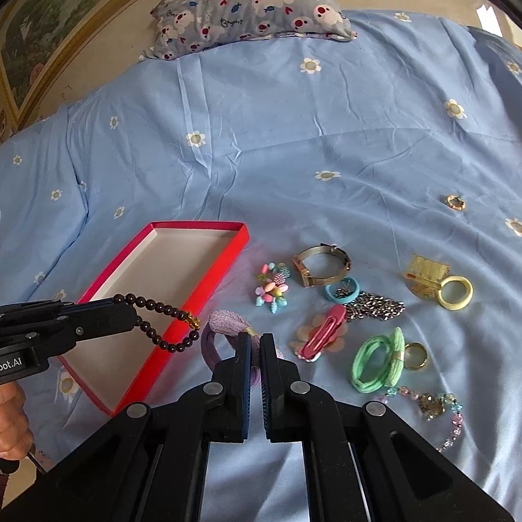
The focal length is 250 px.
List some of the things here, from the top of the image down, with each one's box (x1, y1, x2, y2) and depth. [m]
gold ring: [446, 195, 466, 211]; 0.254 m
red white box: [61, 221, 249, 415]; 0.351 m
gold wristwatch: [292, 243, 351, 288]; 0.247 m
colorful bead bracelet: [255, 262, 291, 314]; 0.266 m
silver metal chain: [334, 288, 406, 322]; 0.210 m
pink hair clip: [296, 304, 347, 362]; 0.196 m
green hair tie: [351, 327, 405, 394]; 0.142 m
gold ring: [404, 343, 428, 370]; 0.162 m

